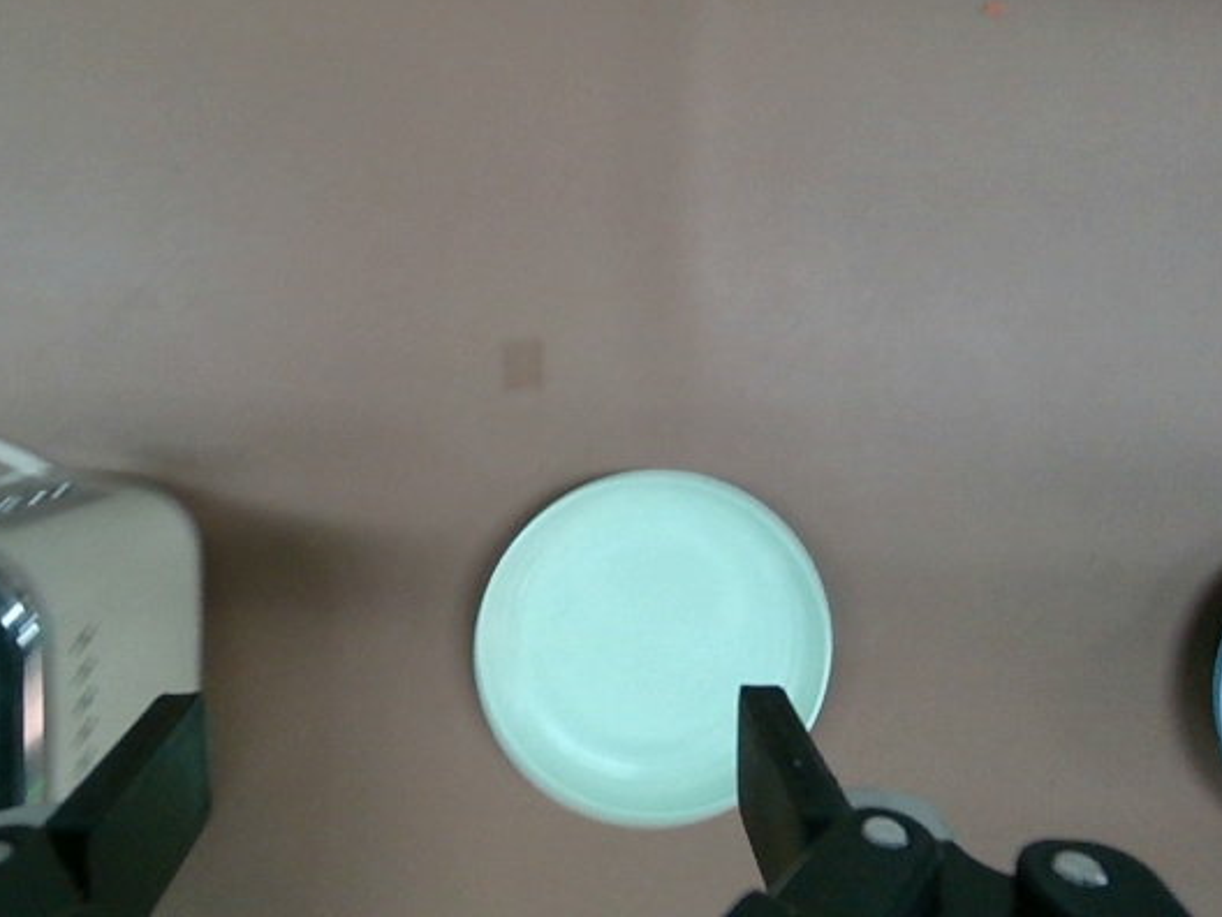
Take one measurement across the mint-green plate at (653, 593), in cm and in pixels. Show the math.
True span ≈ 20.3 cm
Edge pixels: (524, 774), (774, 517)
Apparent span = √((774 − 524)² + (774 − 517)²) = 359 px
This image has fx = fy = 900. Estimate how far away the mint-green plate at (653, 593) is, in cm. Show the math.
Depth = focal length × true span / apparent span = 900 × 20.3 / 359 = 50.9 cm
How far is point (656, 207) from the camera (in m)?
0.523
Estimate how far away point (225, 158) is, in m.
0.521
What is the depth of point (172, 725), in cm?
13.6
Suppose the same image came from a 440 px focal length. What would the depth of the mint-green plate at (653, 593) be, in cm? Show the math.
Depth = focal length × true span / apparent span = 440 × 20.3 / 359 = 24.9 cm
